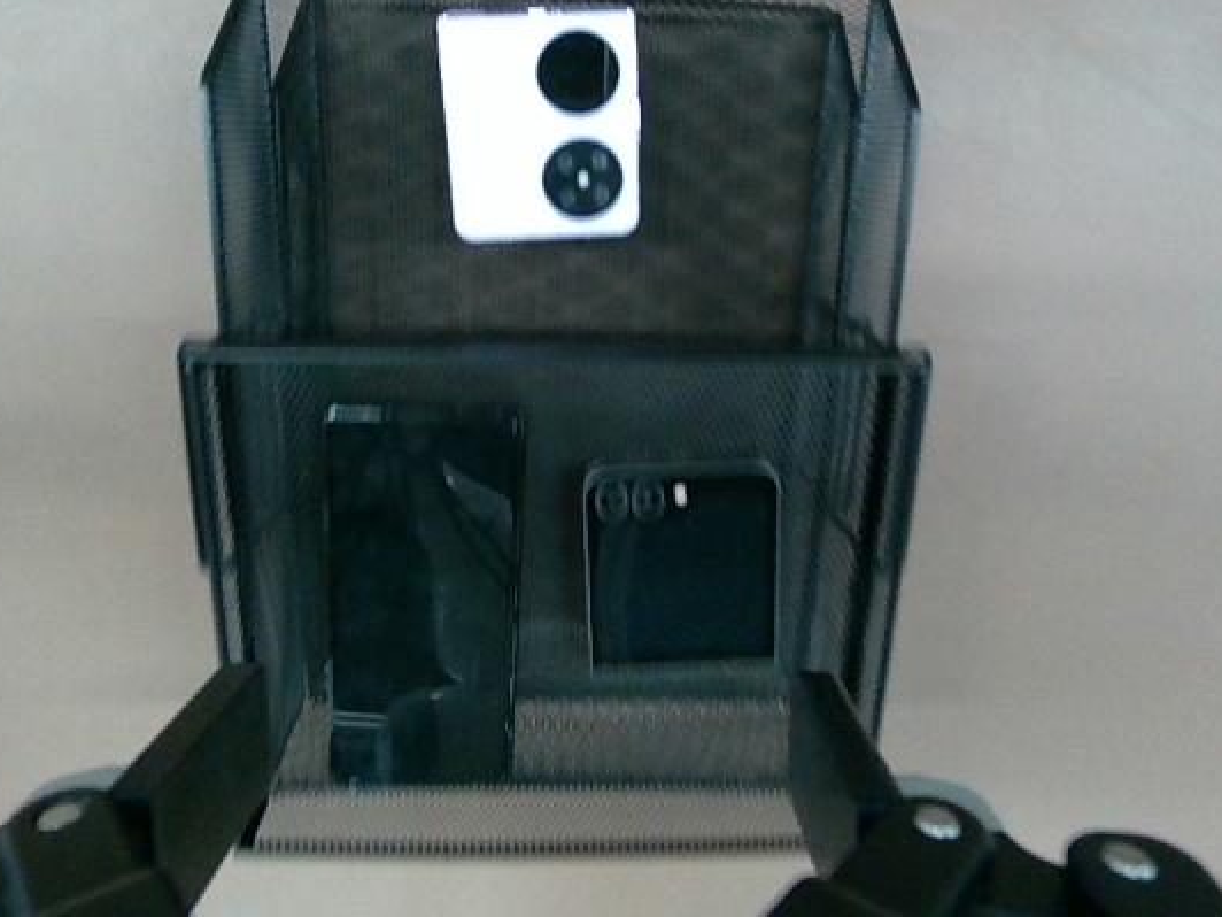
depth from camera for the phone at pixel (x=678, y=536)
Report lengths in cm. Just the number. 32.0
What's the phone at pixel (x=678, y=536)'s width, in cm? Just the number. 6.9
